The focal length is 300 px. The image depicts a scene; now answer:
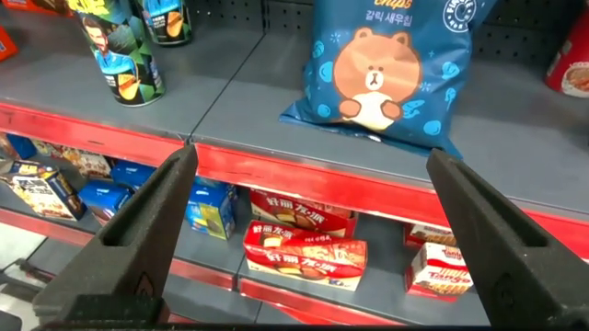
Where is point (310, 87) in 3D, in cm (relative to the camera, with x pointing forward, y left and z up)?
(33.7, -2.0, 8.8)

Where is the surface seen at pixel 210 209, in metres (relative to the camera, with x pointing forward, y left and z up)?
(0.638, 0.176, -0.092)

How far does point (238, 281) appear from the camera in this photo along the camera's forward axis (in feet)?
2.217

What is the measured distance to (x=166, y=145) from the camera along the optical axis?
1.188 ft

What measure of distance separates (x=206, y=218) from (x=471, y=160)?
0.537m

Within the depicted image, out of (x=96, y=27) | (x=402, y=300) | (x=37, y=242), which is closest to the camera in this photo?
(x=96, y=27)

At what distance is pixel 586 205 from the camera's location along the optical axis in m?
0.288

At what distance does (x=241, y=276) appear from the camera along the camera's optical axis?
0.671 metres

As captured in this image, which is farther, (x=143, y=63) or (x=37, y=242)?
(x=37, y=242)

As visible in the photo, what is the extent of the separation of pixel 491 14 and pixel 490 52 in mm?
59

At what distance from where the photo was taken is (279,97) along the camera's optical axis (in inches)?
16.22

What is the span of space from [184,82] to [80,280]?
0.413m

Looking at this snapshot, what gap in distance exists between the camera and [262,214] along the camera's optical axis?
740 millimetres

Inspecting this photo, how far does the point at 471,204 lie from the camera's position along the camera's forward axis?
9.3 cm

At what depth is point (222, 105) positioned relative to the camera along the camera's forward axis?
1.309 feet

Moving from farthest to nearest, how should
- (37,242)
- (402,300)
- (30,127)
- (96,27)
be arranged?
(37,242), (402,300), (30,127), (96,27)

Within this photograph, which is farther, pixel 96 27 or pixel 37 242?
pixel 37 242

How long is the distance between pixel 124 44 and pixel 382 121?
30.0 centimetres

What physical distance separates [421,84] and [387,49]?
47 millimetres

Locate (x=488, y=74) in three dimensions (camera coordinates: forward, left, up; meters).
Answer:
(0.449, -0.295, 0.140)

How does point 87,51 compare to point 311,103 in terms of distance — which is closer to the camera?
point 311,103

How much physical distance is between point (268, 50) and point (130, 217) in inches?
18.36

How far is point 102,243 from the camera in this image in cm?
7.6
